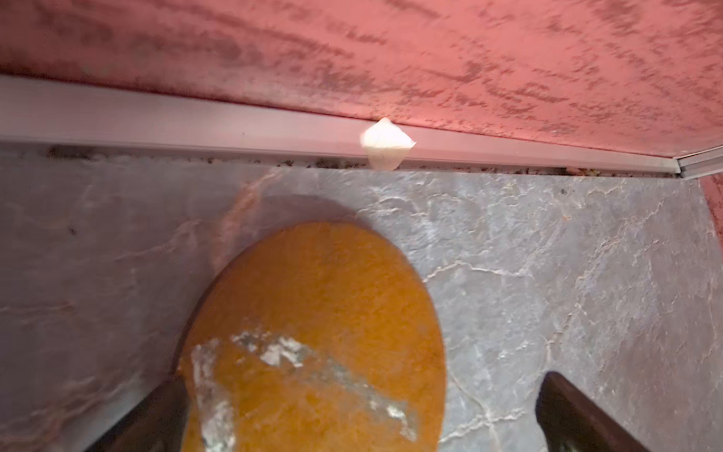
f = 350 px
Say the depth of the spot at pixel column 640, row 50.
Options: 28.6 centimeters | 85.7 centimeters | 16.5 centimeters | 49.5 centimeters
16.5 centimeters
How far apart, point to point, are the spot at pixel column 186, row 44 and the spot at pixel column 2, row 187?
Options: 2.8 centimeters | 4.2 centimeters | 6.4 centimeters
6.4 centimeters
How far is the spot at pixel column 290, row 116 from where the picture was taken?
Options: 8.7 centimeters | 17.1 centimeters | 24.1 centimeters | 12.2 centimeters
17.1 centimeters
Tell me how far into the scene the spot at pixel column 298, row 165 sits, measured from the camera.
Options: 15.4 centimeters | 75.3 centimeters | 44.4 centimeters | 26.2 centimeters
15.4 centimeters
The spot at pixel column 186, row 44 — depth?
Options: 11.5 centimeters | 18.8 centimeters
11.5 centimeters
